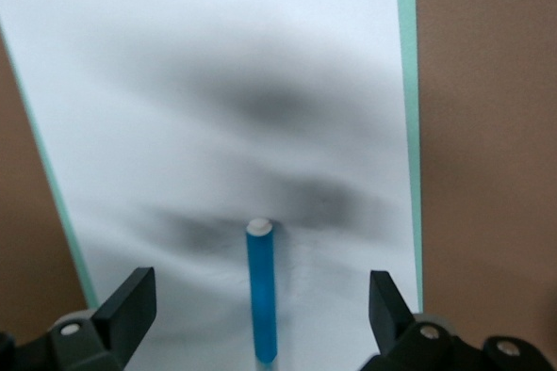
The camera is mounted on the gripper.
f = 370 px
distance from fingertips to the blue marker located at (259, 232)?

2.1 in

